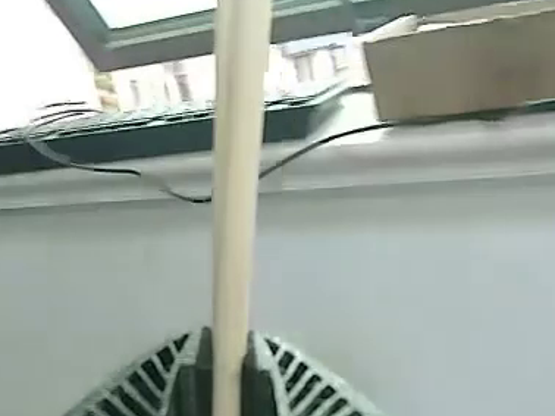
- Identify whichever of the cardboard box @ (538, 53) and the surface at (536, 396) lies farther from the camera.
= surface at (536, 396)
